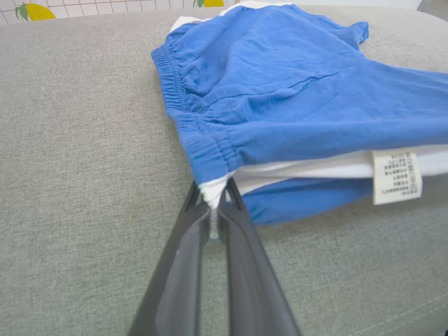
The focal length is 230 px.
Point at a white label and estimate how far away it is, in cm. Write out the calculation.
Location: (397, 176)
Endpoints: (396, 149), (398, 201)
Size in the image = sqrt((398 - 396)^2 + (201 - 149)^2) = 52 px
Actual size: about 2.9 cm
Depth = focal length * actual size / size in the image = 230 * 2.9 / 52 = 12.8 cm
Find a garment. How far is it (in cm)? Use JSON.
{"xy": [279, 97], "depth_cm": 20.3}
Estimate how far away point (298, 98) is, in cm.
21.1
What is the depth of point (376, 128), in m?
0.12
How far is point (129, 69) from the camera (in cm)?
24.1
